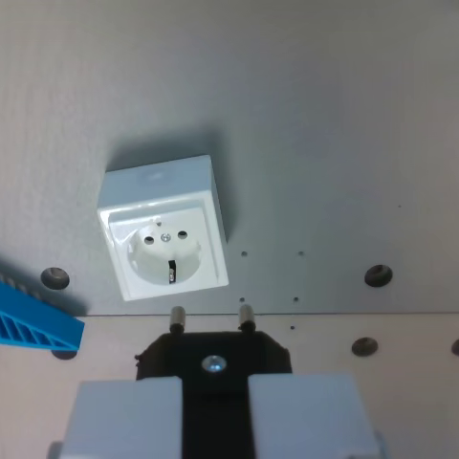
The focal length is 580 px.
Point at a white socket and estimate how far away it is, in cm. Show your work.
Location: (159, 209)
Edge pixels: (151, 165), (173, 293)
Size in pixels = √((173 - 151)² + (293 - 165)²) = 130 px
True size ≈ 7.3 cm
Depth = focal length · true size / size in pixels = 580 · 7.3 / 130 = 32.6 cm
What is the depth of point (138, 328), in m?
0.399
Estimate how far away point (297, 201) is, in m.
0.349
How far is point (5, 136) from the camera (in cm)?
32.7
